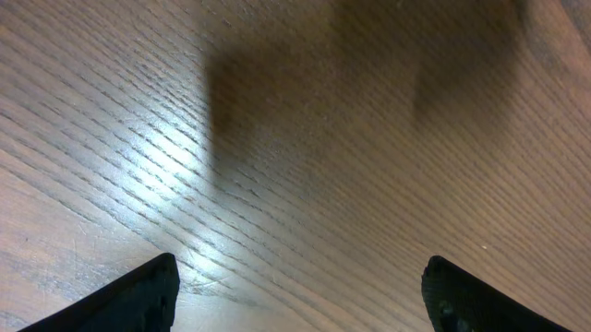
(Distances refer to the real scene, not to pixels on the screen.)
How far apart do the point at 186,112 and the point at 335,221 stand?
8.8 centimetres

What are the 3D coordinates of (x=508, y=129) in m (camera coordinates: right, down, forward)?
(0.104, -0.018, 0.147)

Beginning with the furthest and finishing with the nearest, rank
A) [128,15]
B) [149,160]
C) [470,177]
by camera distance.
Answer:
[470,177] > [149,160] > [128,15]

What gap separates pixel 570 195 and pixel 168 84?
0.215 metres

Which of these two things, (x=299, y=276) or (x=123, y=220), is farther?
(x=299, y=276)

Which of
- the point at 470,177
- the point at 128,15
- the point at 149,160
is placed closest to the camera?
the point at 128,15

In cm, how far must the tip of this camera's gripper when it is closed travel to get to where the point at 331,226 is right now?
6.1

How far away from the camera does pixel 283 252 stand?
0.156 meters

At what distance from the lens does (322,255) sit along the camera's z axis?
159 millimetres

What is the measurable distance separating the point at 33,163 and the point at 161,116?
5.8 cm

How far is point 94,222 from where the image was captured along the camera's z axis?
0.454 feet

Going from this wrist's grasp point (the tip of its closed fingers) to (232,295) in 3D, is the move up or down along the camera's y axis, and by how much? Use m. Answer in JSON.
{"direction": "down", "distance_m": 0.036}

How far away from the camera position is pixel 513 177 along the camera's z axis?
157 millimetres

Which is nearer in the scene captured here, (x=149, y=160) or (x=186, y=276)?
(x=149, y=160)

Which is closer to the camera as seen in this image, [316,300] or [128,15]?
[128,15]

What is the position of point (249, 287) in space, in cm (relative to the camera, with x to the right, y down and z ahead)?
(-2.6, 6.5, 16.1)

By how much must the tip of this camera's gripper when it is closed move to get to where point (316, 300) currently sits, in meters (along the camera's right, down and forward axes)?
(0.012, 0.042, 0.074)

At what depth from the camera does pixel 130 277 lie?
76 mm

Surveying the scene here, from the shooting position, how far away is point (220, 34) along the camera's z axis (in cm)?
11.7

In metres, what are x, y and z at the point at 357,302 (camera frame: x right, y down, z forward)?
(0.035, 0.080, 0.174)

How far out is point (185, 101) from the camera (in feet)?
0.408

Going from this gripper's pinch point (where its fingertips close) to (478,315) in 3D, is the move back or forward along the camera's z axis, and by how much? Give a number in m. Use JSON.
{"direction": "back", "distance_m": 0.028}

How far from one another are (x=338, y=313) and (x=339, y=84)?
13.0 centimetres

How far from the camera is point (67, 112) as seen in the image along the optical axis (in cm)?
12.0

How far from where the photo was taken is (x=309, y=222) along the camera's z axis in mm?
152

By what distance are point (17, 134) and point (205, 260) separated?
0.096 m

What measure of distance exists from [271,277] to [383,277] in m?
0.063
